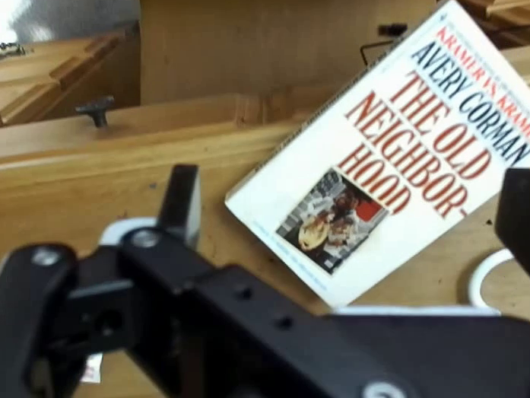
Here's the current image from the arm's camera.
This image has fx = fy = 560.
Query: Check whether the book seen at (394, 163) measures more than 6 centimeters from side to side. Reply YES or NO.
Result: YES
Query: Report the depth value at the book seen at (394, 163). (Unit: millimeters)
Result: 332 millimeters
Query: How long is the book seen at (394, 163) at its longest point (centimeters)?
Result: 17.9 centimeters
